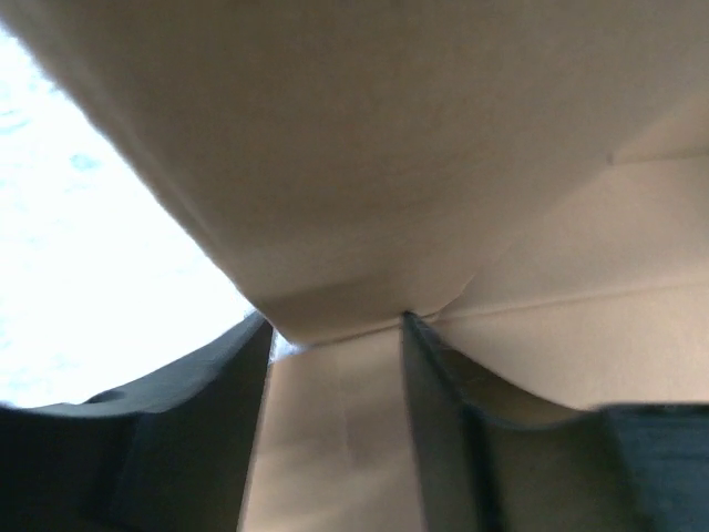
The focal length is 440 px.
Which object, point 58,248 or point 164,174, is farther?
point 58,248

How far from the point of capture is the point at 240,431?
0.107 metres

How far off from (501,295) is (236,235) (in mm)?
138

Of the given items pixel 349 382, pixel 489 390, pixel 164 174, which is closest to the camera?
pixel 164 174

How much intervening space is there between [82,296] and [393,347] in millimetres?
130

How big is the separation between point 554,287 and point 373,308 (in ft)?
0.308

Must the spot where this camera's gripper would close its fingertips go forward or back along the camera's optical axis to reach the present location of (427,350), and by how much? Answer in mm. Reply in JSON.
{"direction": "back", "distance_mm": 45}

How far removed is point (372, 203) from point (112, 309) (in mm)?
144

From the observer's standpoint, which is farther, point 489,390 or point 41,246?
point 41,246

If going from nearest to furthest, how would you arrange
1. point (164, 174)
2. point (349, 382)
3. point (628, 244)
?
point (164, 174) < point (349, 382) < point (628, 244)

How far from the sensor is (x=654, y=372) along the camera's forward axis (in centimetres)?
18.4

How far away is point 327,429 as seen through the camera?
0.171 meters

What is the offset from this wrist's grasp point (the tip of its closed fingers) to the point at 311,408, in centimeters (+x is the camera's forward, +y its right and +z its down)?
(2.3, -1.0, 3.8)

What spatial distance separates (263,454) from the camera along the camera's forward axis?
16.7 centimetres

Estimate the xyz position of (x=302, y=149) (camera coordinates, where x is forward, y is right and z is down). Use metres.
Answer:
(0.061, -0.007, -0.017)

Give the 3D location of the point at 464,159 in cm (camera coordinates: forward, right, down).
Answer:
(7.1, 1.8, -1.8)

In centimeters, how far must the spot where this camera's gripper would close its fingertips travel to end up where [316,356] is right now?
3.5

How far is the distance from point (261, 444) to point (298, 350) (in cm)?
3.9

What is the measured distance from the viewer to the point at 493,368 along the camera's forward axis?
0.180 meters

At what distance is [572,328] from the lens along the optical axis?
187 millimetres

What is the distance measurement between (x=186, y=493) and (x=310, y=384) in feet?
0.334

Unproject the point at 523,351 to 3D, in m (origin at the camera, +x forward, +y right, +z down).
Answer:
(0.183, 0.072, 0.035)

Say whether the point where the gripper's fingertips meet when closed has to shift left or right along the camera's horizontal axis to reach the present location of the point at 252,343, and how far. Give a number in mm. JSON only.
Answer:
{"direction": "left", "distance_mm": 21}

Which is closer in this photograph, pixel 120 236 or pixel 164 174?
pixel 164 174

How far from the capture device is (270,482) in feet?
0.542

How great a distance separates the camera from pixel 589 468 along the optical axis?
36 mm

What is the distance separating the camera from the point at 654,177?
0.679ft
